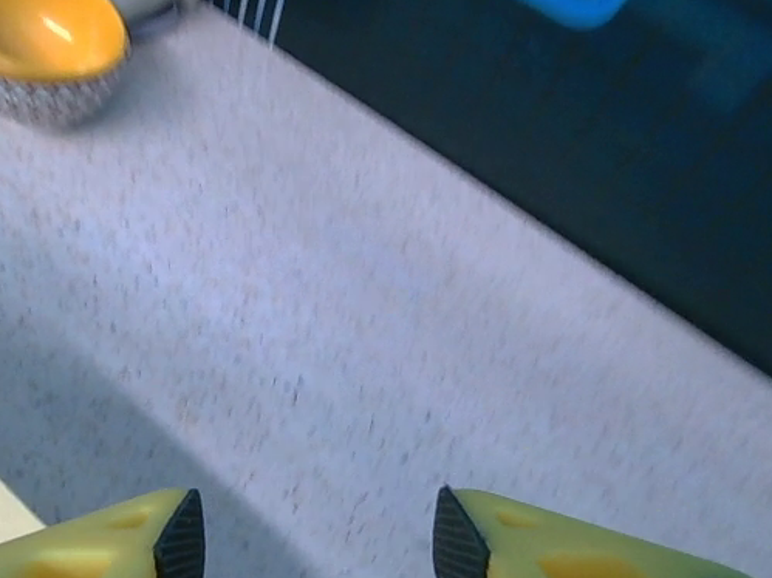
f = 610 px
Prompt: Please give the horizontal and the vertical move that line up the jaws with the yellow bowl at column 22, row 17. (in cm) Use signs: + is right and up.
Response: [-19.5, +6.1]

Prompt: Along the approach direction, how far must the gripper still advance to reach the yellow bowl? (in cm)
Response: 36.9

